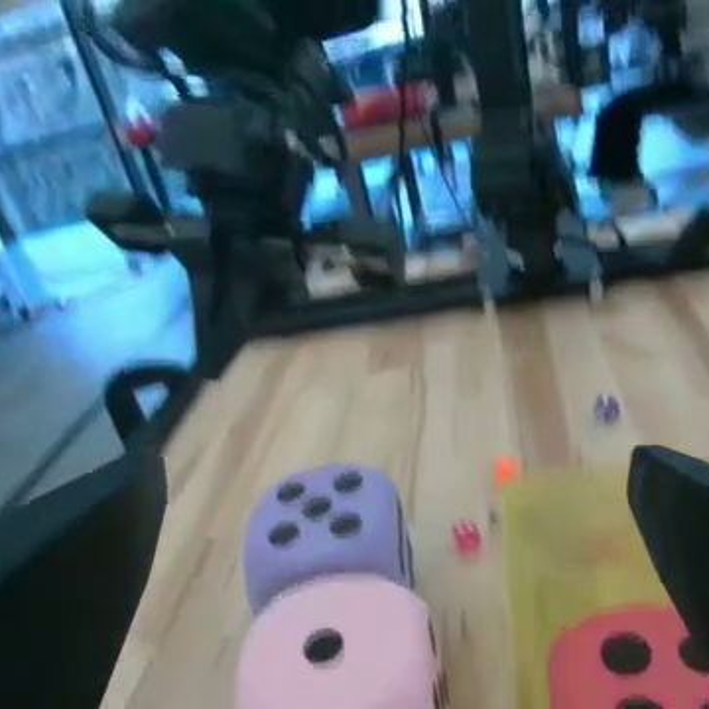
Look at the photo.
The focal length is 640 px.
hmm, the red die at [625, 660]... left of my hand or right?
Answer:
Right, I think.
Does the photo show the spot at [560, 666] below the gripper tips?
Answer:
Yes.
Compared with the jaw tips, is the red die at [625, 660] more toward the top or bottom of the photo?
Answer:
The red die at [625, 660] is closer to the bottom edge than the jaw tips.
